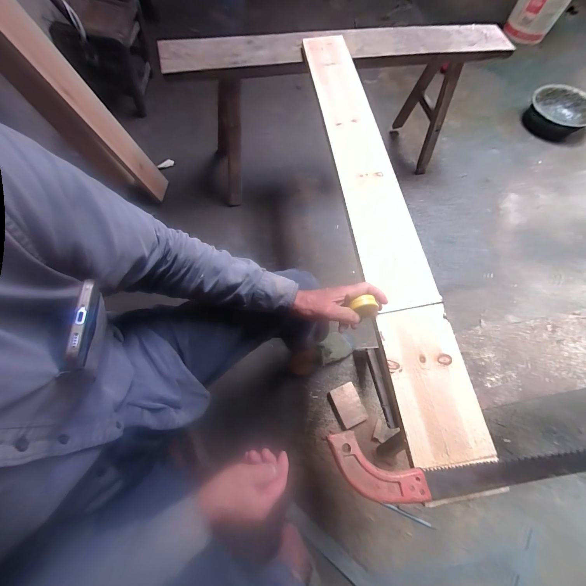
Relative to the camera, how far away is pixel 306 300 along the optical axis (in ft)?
1.367

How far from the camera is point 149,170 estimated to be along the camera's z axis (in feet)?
3.474

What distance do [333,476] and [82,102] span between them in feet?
4.491

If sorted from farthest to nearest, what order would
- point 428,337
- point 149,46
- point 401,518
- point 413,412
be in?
1. point 149,46
2. point 401,518
3. point 428,337
4. point 413,412

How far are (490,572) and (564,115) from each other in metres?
2.117

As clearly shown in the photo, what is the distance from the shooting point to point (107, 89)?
1.260m

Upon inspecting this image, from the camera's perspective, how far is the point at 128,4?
3.882 ft

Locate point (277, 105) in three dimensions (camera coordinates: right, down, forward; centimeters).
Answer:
(-8.3, -102.2, 145.0)

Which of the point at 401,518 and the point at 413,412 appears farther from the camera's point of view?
the point at 401,518

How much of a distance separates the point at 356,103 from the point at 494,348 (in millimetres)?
648

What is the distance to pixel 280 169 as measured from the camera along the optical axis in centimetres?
127.6

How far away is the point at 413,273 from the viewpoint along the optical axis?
516 mm

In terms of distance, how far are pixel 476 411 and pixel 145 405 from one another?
515mm

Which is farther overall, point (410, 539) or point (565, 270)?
point (565, 270)

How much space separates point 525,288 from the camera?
108.9 centimetres

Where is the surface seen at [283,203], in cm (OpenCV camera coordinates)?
(-4.2, -39.9, 118.6)

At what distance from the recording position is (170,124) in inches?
54.99

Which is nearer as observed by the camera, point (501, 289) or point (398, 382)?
point (398, 382)

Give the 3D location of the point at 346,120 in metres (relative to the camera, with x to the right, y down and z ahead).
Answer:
(0.135, -0.434, 0.669)

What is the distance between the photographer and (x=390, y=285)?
50.6cm

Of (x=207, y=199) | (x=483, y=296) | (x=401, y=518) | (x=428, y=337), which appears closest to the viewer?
(x=428, y=337)

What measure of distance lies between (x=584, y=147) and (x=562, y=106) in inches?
10.99

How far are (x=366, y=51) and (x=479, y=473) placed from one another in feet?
3.724
